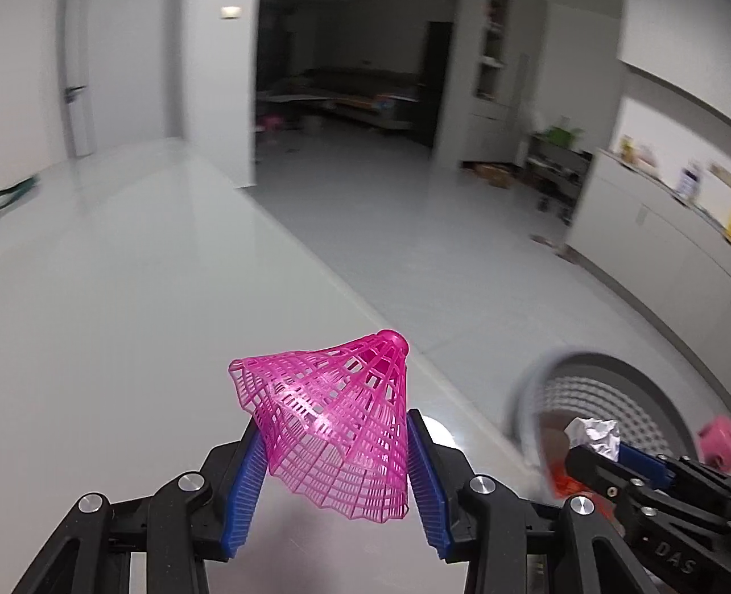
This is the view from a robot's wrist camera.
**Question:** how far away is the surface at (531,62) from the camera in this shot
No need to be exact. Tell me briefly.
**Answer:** Estimated at 10 feet.

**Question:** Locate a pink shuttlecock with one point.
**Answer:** (331,427)

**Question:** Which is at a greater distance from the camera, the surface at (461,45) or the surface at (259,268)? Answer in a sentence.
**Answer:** The surface at (461,45) is farther.

